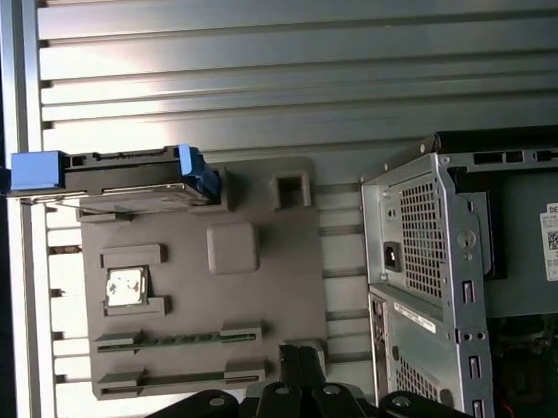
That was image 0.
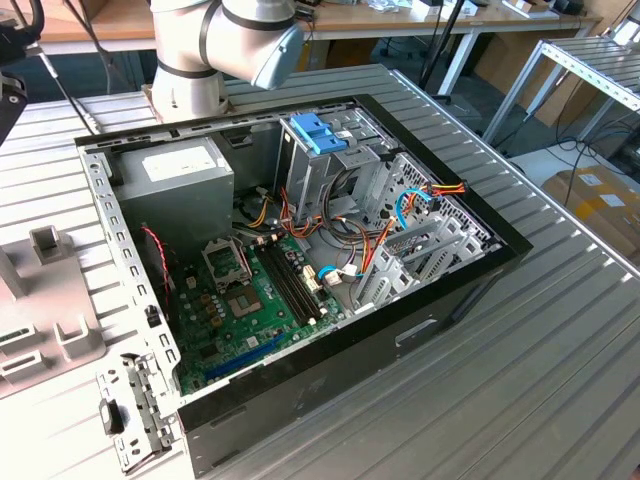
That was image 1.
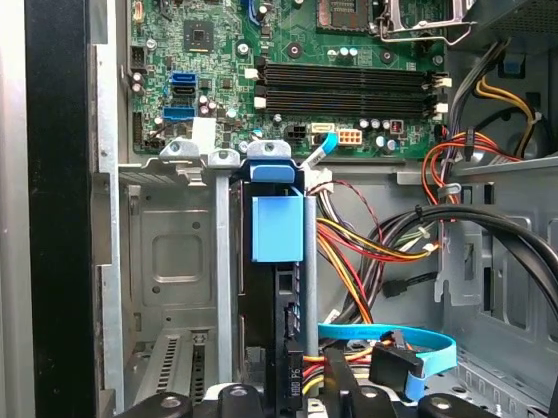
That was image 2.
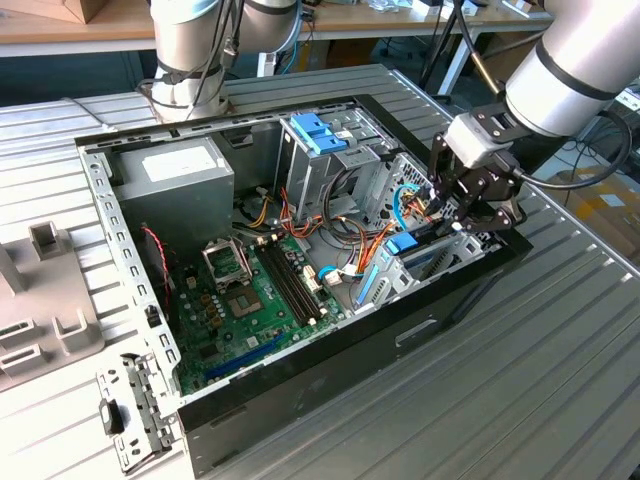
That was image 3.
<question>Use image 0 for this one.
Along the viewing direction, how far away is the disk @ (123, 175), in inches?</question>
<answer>8.5</answer>
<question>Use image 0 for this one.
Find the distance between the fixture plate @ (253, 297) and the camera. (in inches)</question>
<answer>14.3</answer>
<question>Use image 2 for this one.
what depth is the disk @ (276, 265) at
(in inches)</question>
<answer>6.3</answer>
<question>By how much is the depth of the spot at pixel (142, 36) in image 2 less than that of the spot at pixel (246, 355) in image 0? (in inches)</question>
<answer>3.2</answer>
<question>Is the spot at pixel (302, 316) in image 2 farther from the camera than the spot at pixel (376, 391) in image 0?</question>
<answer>no</answer>
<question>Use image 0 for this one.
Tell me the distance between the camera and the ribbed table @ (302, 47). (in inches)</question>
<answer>15.0</answer>
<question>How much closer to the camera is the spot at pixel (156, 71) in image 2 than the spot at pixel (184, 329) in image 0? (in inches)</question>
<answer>3.1</answer>
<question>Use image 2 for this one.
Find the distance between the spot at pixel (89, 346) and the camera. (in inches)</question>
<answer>5.1</answer>
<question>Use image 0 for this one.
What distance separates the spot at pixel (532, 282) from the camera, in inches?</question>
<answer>8.6</answer>
